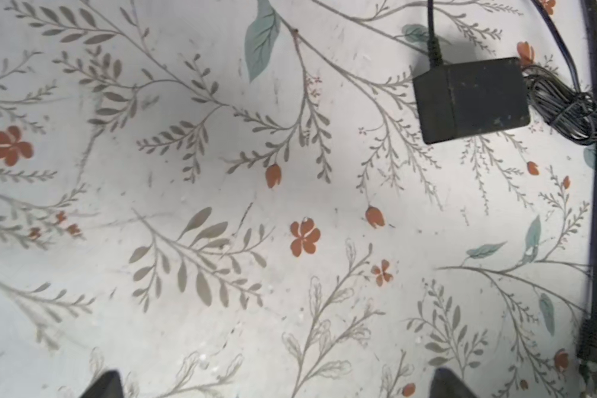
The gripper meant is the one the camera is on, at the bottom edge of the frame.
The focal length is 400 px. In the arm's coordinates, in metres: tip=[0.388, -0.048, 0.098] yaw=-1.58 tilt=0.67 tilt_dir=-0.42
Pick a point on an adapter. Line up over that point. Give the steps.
Adapter: at (471, 96)
Spot straight below the gripper: (212, 318)
Gap right in the picture: about 0.120 m
Gap up in the picture: about 0.095 m
Picture right, in the arm's axes = (cos(yaw), sin(yaw)) = (cos(-1.58), sin(-1.58)) = (-0.009, -1.000)
Picture up, in the arm's axes = (-sin(yaw), cos(yaw)) = (1.000, -0.009)
Move = gap right * picture right + gap up * picture up = 0.120 * (-0.009, -1.000) + 0.095 * (1.000, -0.009) = (0.094, -0.121) m
New position = tip + move = (0.388, -0.048) + (0.094, -0.121) = (0.482, -0.169) m
Distance to move = sqrt(0.094^2 + (-0.121)^2) = 0.153 m
Lined up before moving (within 0.02 m)? 0.153 >= 0.02, so no
